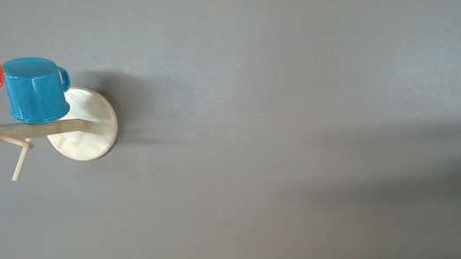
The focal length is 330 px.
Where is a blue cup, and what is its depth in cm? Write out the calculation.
Position in the image: (36, 83)
Edges: (34, 56), (43, 122)
Size in pixels = √((43 - 34)² + (122 - 56)²) = 67 px
Physical size ≈ 9.1 cm
Depth = focal length · physical size / size in pixels = 330 · 9.1 / 67 = 44.8 cm
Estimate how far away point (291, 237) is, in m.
0.637
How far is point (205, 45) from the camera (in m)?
0.572
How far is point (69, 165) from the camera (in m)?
0.619
